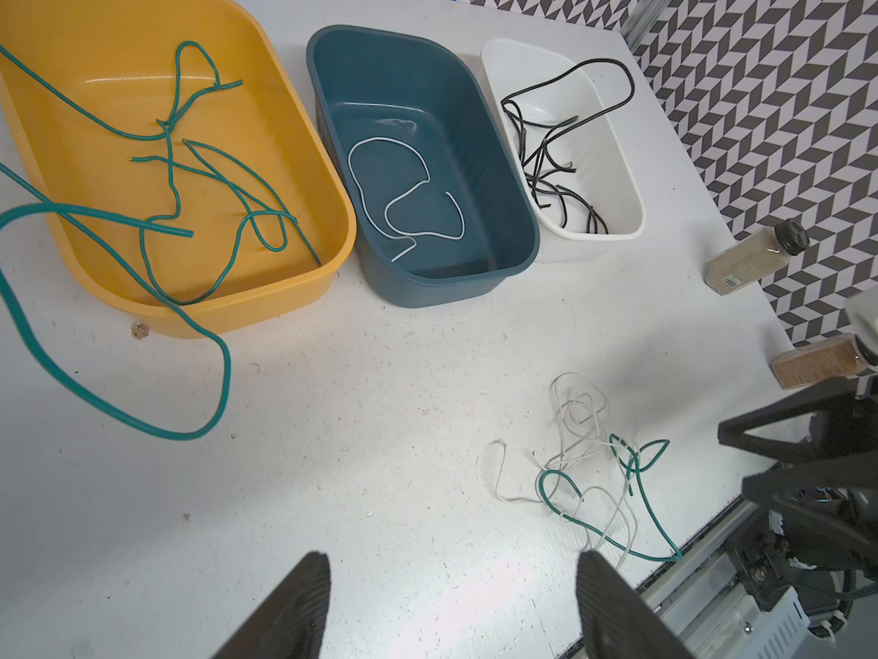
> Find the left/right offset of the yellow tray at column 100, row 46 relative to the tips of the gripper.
Around 26.7 cm left.
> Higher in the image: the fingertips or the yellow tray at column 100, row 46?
The yellow tray at column 100, row 46 is higher in the image.
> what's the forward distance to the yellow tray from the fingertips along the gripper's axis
About 30.3 cm.
